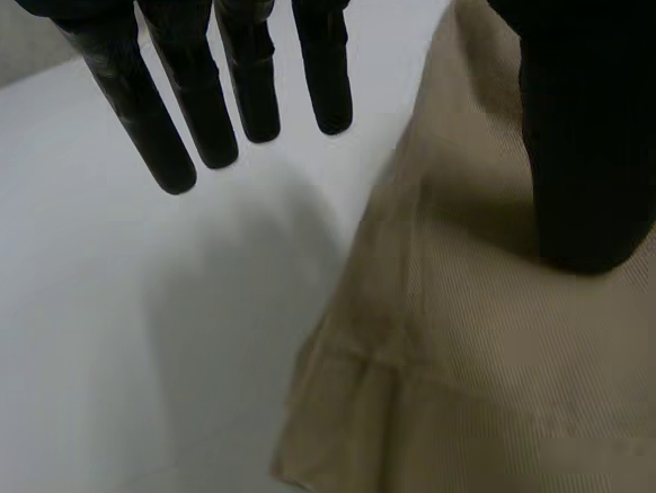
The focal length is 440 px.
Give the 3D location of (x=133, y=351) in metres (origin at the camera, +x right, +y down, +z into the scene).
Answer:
(-0.102, 0.055, 0.230)

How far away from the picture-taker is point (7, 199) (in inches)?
13.88

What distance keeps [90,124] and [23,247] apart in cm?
15.4

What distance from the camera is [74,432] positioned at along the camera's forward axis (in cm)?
21.0

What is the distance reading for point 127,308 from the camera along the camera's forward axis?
0.25 metres

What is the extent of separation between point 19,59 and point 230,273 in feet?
1.54

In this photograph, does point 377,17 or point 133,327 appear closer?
point 133,327

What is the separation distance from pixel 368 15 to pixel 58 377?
412 millimetres

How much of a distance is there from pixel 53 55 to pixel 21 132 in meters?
0.15

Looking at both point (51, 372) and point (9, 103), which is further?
point (9, 103)

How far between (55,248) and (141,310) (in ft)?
0.33

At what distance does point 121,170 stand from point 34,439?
0.20 metres

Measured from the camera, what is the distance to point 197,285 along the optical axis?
0.25m

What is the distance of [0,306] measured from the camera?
0.27 m

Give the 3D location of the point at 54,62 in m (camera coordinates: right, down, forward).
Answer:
(-0.330, -0.222, 0.525)

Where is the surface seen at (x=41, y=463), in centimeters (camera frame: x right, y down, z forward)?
(-13.5, 10.2, 20.6)

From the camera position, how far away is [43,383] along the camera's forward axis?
231 millimetres

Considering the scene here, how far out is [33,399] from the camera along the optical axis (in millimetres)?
227

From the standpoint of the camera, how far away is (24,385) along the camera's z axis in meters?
0.23

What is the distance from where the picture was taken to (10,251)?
0.30m
